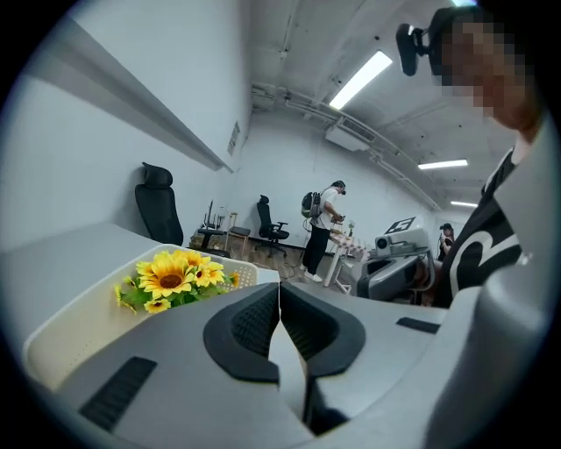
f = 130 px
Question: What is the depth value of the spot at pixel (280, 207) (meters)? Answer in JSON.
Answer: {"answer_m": 3.07}

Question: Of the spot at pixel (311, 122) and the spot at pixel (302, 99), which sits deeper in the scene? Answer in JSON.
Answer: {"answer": "spot at pixel (311, 122)"}

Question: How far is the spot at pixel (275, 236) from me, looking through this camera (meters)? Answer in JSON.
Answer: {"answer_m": 2.65}

